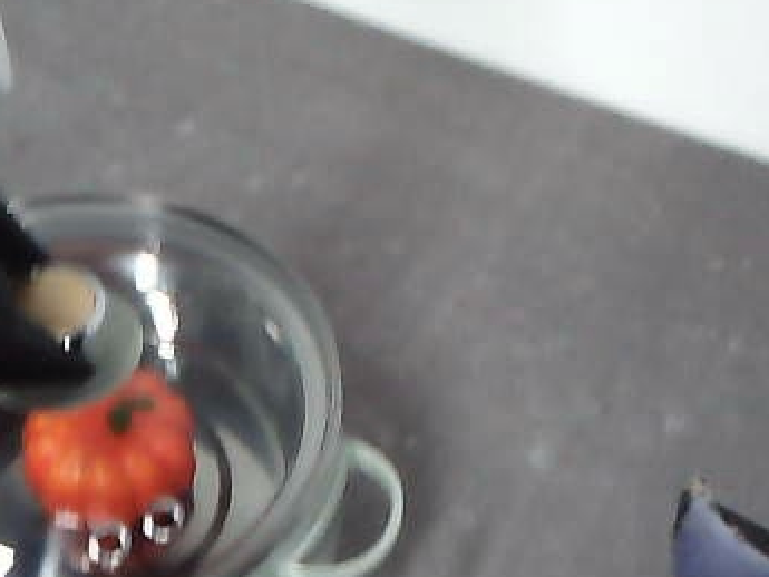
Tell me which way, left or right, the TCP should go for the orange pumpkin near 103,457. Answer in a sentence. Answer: The lateral correction needed for the orange pumpkin near 103,457 is to the left.
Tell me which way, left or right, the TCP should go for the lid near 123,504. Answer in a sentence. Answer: The lateral correction needed for the lid near 123,504 is to the left.
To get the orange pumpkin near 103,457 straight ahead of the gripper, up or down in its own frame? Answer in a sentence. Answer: For pointing at the orange pumpkin near 103,457, the required vertical shift in the gripper's own frame is down.
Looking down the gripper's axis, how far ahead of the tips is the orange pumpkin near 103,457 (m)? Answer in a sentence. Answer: Counting only the direction the gripper points, the orange pumpkin near 103,457 is ahead of the jaw tips by 0.282 metres.
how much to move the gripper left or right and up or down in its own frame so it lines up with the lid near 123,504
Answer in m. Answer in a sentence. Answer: To line the gripper up with the lid near 123,504 in its own frame, it should move 0.091 metres left and 0.169 metres down.
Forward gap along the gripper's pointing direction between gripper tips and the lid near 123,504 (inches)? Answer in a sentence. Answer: Projected onto the approach axis, the distance from the fingertips to the lid near 123,504 comes to 10.9 inches.
